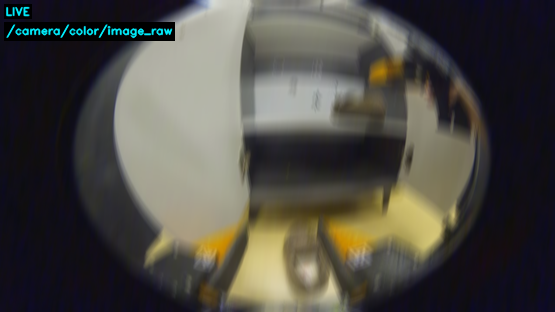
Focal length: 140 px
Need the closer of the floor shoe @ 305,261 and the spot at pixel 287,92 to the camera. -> the floor shoe @ 305,261
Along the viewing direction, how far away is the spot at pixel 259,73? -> 18.7 in
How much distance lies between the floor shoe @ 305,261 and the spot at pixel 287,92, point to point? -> 24.8 in
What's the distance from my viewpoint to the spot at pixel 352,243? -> 3.1 in
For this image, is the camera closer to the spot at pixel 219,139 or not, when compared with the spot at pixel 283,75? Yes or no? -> yes
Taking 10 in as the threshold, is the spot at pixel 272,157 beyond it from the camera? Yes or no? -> yes
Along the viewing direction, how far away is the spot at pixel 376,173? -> 15.3 in
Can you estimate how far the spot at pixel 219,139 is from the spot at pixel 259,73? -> 18.3 in
